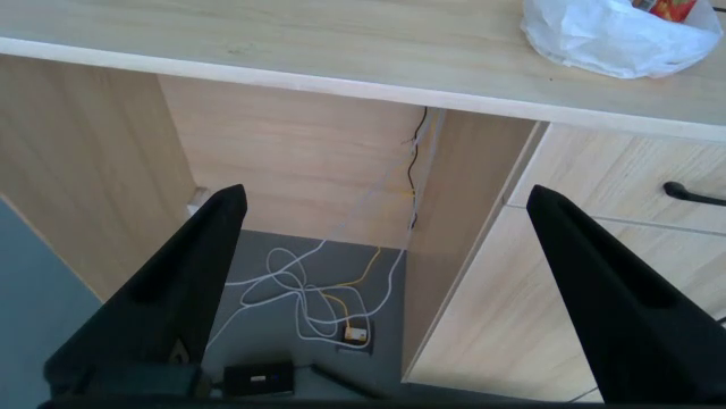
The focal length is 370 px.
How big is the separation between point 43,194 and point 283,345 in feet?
2.34

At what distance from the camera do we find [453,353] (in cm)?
86.2

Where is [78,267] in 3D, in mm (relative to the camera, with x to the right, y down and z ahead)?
(-598, 115, 787)

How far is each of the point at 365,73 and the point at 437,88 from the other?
0.07m

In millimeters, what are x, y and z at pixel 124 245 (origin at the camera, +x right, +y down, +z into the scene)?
(-583, 82, 911)

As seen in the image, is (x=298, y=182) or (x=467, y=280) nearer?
(x=467, y=280)

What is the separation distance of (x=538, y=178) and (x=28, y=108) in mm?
793

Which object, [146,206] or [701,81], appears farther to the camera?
[146,206]

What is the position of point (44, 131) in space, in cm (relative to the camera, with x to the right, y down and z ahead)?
(-56.3, -14.2, 66.1)

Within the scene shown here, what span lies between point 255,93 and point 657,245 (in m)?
0.87

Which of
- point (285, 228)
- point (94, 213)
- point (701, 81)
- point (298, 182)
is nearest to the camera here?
point (701, 81)

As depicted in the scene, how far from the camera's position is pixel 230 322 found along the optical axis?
3.838 feet

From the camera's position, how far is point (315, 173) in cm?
112.4

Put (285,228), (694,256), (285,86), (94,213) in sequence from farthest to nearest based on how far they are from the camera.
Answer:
(285,228), (94,213), (694,256), (285,86)

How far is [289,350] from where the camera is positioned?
1129 mm

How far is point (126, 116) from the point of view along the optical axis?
2.789ft

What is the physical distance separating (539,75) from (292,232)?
1.07 m

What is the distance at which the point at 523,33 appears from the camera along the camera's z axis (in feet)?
1.57

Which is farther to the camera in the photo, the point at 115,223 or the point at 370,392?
the point at 370,392

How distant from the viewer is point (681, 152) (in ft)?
1.28

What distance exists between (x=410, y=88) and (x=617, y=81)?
236 mm

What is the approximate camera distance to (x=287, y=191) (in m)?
1.20

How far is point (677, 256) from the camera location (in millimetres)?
516
